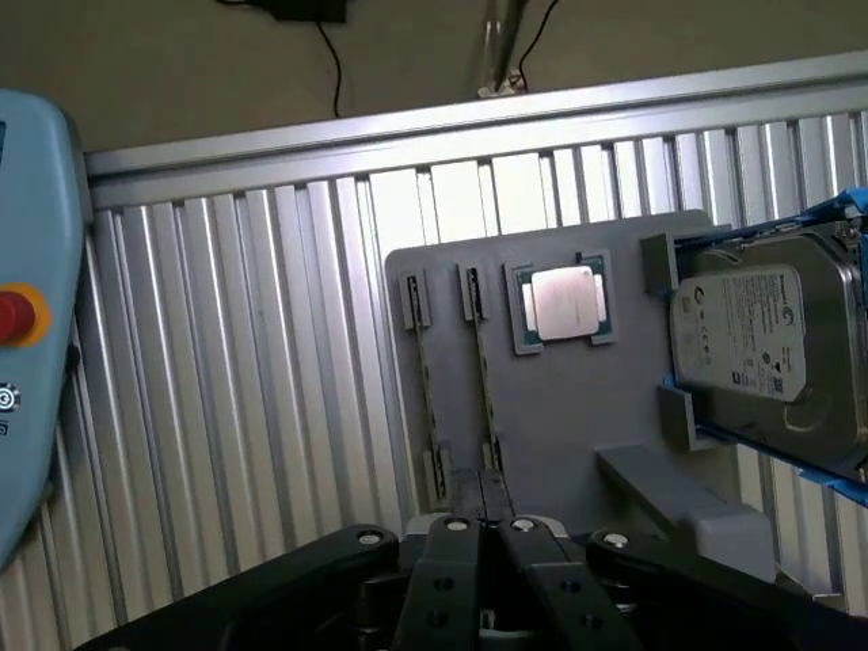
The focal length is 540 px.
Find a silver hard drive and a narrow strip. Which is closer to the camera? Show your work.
Silver hard drive: at (766, 346), depth ≈ 23.9 cm
Narrow strip: at (425, 380), depth ≈ 33.7 cm
Depths: 23.9 < 33.7
Answer: silver hard drive
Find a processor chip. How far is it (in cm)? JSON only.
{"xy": [563, 304], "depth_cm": 32.4}
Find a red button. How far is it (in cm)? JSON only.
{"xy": [27, 326], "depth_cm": 30.1}
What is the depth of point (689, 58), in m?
1.16
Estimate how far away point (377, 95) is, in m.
1.18
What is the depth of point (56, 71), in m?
1.19
